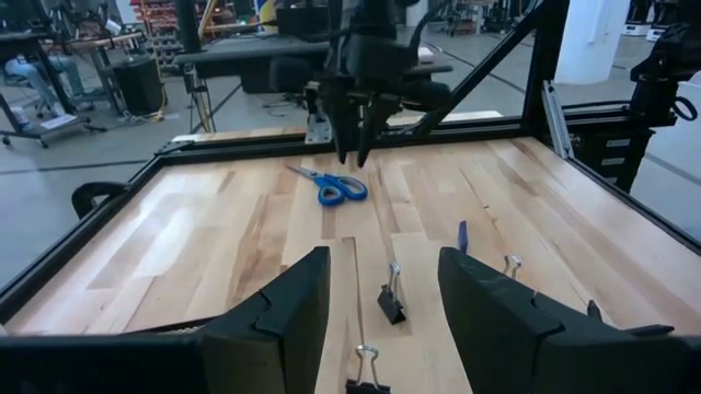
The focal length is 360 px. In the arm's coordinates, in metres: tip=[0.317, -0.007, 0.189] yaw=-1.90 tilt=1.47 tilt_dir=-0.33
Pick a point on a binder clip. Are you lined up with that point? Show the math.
Binder clip: at (388, 301)
Going straight down, the gripper lands: below the image
Error right in the image: about 0.012 m
Error up in the image: about 0.173 m
Image right, in the arm's axes = (cos(yaw), sin(yaw)) = (cos(-1.90), sin(-1.90)) = (-0.323, -0.946)
Image up, in the arm's axes = (-sin(yaw), cos(yaw)) = (0.946, -0.323)
Move = error right * image right + error up * image up = 0.012 * (-0.323, -0.946) + 0.173 * (0.946, -0.323) = (0.160, -0.067) m
New position = tip + move = (0.317, -0.007) + (0.160, -0.067) = (0.477, -0.074) m
Length of the move = sqrt(0.160^2 + (-0.067)^2) = 0.173 m
Lined up (within 0.02 m)? 0.173 >= 0.02, so no
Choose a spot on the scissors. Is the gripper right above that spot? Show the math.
Scissors: at (340, 187)
Going straight down, the gripper lands: below the image
Error right in the image: about -0.041 m
Error up in the image: about 0.412 m
Image right, in the arm's axes = (cos(yaw), sin(yaw)) = (cos(-1.90), sin(-1.90)) = (-0.323, -0.946)
Image up, in the arm's axes = (-sin(yaw), cos(yaw)) = (0.946, -0.323)
Move = error right * image right + error up * image up = -0.041 * (-0.323, -0.946) + 0.412 * (0.946, -0.323) = (0.403, -0.094) m
New position = tip + move = (0.317, -0.007) + (0.403, -0.094) = (0.720, -0.101) m
Length of the move = sqrt(0.403^2 + (-0.094)^2) = 0.414 m
Lined up (within 0.02 m)? 0.414 >= 0.02, so no
